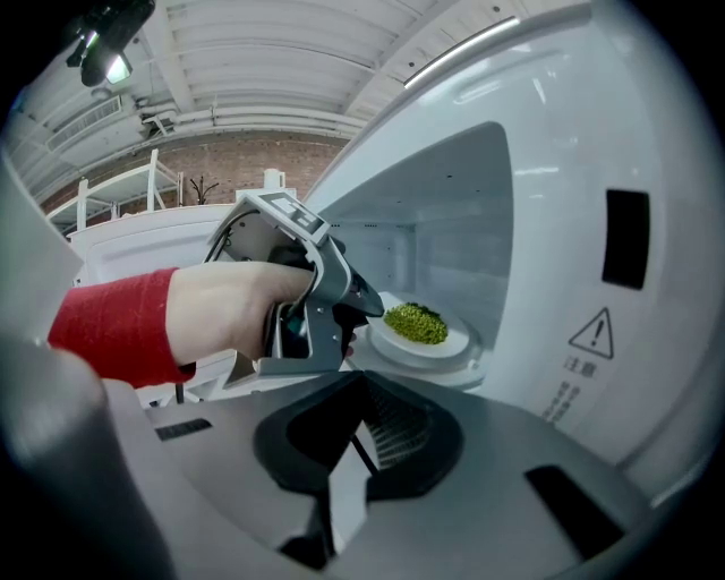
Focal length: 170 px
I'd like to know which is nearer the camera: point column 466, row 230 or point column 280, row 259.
Point column 280, row 259, it seems.

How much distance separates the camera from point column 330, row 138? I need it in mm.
Close to 1781 mm.

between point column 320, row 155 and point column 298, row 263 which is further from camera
Point column 320, row 155 is deeper.

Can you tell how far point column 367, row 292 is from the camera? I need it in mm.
Around 193 mm.

